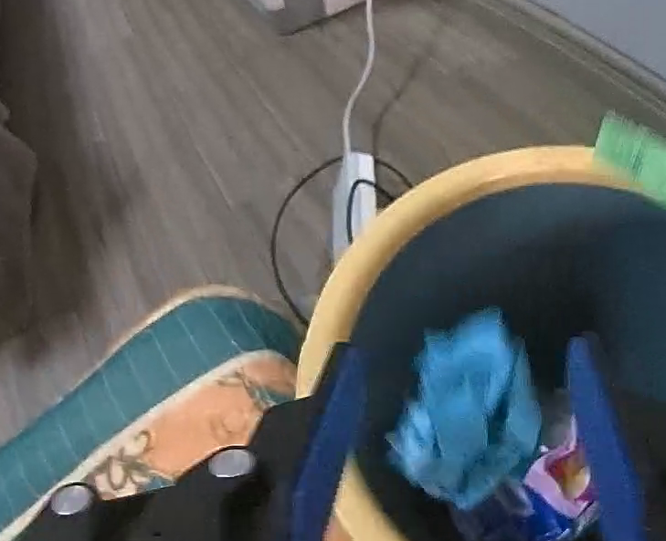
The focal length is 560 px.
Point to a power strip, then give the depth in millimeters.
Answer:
[354, 197], 559 millimeters

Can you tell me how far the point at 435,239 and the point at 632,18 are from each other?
0.488 m

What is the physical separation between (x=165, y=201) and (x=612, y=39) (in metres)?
0.631

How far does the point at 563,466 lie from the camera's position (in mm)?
336

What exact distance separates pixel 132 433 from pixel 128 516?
0.217 metres

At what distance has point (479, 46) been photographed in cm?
79.3

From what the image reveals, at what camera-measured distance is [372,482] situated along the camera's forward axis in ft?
0.781

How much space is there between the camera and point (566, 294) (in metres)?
0.370

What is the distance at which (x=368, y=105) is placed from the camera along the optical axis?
0.759m

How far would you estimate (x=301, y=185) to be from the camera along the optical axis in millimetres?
698

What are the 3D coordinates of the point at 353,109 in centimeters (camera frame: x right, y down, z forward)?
(2.4, -22.4, 76.2)

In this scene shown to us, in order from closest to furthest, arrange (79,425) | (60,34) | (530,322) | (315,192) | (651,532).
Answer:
(651,532) → (79,425) → (530,322) → (315,192) → (60,34)

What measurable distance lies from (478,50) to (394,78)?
140 mm

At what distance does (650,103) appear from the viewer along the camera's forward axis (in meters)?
0.602

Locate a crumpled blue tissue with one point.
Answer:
(469,416)

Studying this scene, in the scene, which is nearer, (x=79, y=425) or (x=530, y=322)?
(x=79, y=425)

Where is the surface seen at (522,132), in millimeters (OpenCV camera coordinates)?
(239, -177, 674)

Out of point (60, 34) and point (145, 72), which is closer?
point (145, 72)

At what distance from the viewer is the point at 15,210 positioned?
0.707 metres
